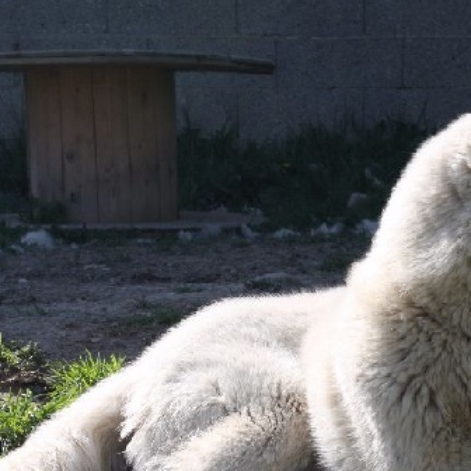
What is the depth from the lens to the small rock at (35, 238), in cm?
778.9
